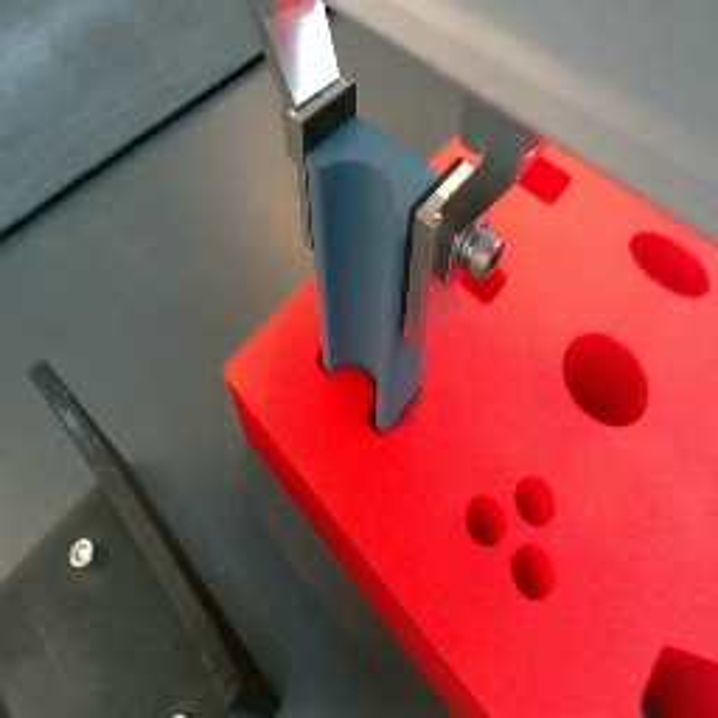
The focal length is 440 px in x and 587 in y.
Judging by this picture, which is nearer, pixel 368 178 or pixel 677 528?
pixel 368 178

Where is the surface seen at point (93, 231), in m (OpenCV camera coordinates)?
(-0.174, -0.065, 0.294)

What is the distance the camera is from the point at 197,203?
30.4cm

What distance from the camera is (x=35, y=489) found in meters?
0.218

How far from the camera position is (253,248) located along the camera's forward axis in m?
0.286

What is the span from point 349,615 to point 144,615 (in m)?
0.088

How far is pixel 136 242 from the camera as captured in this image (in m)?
0.289

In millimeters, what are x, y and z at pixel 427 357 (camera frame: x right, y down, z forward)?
(33, 0, 191)

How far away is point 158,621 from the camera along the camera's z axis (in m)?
0.185

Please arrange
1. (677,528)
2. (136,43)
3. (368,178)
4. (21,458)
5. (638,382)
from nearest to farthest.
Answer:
(368,178) → (677,528) → (638,382) → (21,458) → (136,43)

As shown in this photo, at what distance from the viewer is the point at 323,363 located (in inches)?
7.40

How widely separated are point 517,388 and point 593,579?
6.0 centimetres

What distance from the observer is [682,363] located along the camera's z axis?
189mm

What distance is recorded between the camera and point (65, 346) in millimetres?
255

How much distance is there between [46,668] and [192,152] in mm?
259

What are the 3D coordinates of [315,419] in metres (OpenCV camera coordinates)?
(-0.014, 0.019, 0.179)

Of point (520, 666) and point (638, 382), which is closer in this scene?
point (520, 666)

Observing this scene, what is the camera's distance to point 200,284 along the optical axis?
27.4 centimetres

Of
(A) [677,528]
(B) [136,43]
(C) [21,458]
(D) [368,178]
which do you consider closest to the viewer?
(D) [368,178]

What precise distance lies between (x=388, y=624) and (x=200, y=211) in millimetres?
232

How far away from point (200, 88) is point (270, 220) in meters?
0.128

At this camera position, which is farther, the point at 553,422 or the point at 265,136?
the point at 265,136

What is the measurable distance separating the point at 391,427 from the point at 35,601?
0.166 m
